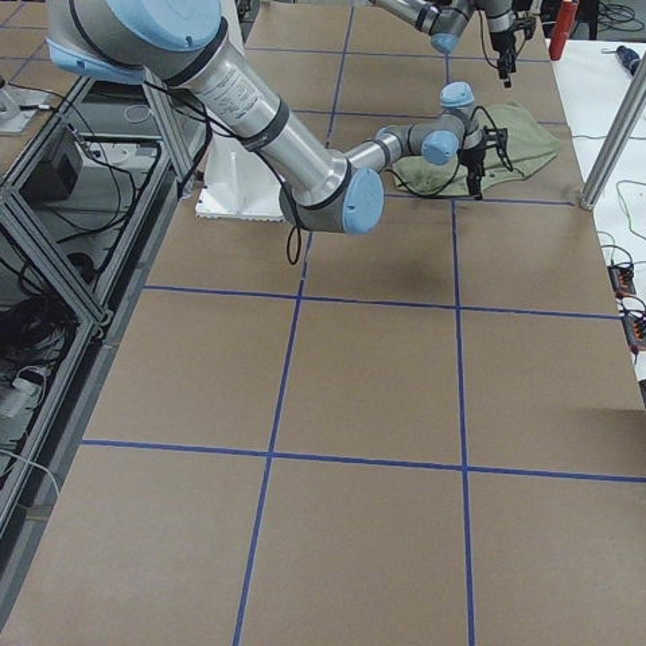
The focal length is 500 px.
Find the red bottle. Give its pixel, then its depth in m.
(564, 20), 1.998 m
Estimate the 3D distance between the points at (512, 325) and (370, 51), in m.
1.335
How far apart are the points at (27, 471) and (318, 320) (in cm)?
131.1
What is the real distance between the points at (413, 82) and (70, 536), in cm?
172.2
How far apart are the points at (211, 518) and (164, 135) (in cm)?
97.6
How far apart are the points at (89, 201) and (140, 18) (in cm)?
228.2
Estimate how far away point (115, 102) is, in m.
3.270
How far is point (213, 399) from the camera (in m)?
1.092
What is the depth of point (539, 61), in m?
1.925
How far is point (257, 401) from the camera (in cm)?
109.1
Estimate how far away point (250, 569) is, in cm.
90.0
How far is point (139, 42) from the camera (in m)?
0.579
